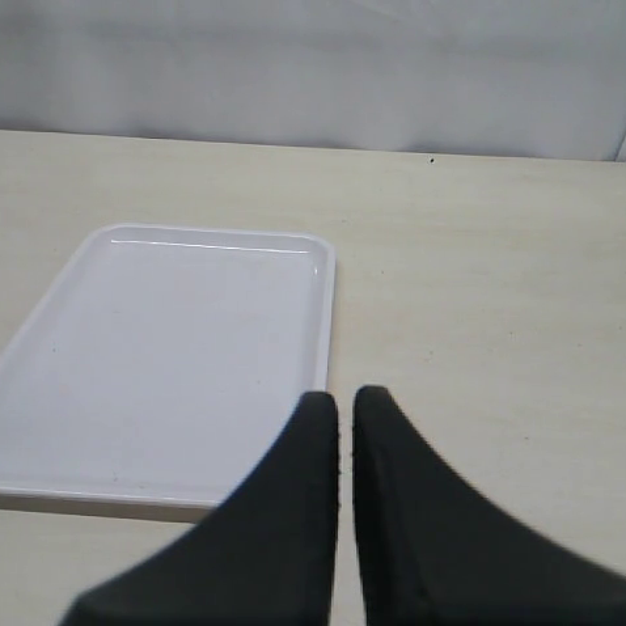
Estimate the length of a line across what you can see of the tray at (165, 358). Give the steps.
True size ≈ 19.5 cm
Opposite edges: (0, 356), (326, 376)
Size in pixels = √((326 − 0)² + (376 − 356)²) = 327 px
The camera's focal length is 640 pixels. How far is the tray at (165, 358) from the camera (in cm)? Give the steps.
Depth = focal length × true size / size in pixels = 640 × 19.5 / 327 = 38.2 cm
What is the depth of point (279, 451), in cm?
9.1
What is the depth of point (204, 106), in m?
0.669
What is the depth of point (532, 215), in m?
0.577
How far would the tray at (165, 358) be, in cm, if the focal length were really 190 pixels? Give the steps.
Depth = focal length × true size / size in pixels = 190 × 19.5 / 327 = 11.3 cm
